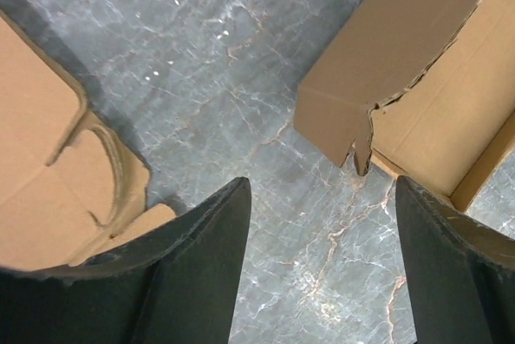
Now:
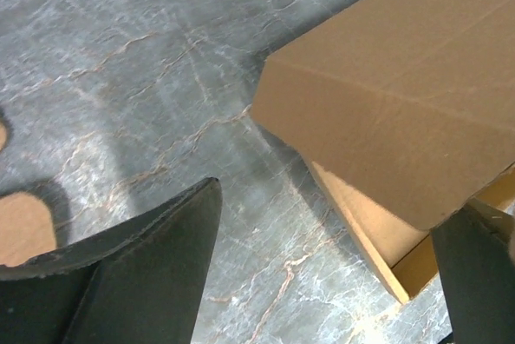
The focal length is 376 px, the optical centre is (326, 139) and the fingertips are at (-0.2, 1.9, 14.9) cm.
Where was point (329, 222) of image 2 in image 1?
[356, 202]
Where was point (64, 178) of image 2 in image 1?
[181, 193]
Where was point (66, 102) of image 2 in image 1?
[175, 149]
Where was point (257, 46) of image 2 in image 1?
[278, 88]
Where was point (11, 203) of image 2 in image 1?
[156, 210]
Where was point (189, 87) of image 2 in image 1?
[240, 125]
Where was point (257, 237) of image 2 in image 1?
[304, 218]
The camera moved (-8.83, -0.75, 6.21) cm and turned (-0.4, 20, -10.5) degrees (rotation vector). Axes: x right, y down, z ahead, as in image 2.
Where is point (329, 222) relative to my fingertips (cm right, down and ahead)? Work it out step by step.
In image 1: (356, 202)
Lens distortion: small
With the camera's turn undone = (356, 202) rotated by (0.4, -20, 10.5) degrees = (210, 194)
Parallax in x = 210 − 329 = -119 px
Pixels from centre = 210 − 326 = -116 px
Depth = (focal length × move right − pixels from centre × move ahead) / parallax = (376 × (-8.83) − (-116) × 6.21) / (-119) = (-3320.08 − (-720.36)) / (-119) = -2599.72 / (-119) = 21.8 cm
Right of the camera = (x − centre x) × depth / focal length = (329 − 326) × 21.8 / 376 = 0.2 cm
Down from the camera = (y − centre y) × depth / focal length = (222 − 139) × 21.8 / 376 = 4.8 cm
Offset = (right, down, depth) − fingertips = (0.2, 4.8, 21.8) − (-0.2, 1.9, 14.9) = (0.4, 2.9, 6.9) cm
Would the fingertips close on that exact spot? no
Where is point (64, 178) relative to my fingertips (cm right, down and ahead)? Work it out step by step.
In image 1: (181, 193)
Lens distortion: small
With the camera's turn undone = (181, 193) rotated by (0.4, -20, 10.5) degrees = (-11, 155)
Parallax in x = -11 − 64 = -75 px
Pixels from centre = -11 − 326 = -337 px
Depth = (focal length × move right − pixels from centre × move ahead) / parallax = (376 × (-8.83) − (-337) × 6.21) / (-75) = (-3320.08 − (-2092.77)) / (-75) = -1227.31 / (-75) = 16.4 cm
Right of the camera ≈ -11.6 cm
Down from the camera ≈ 1.7 cm
Offset = (right, down, depth) − fingertips = (-11.6, 1.7, 16.4) − (-0.2, 1.9, 14.9) = (-11.4, -0.2, 1.5) cm
Would the fingertips close on that exact spot? no
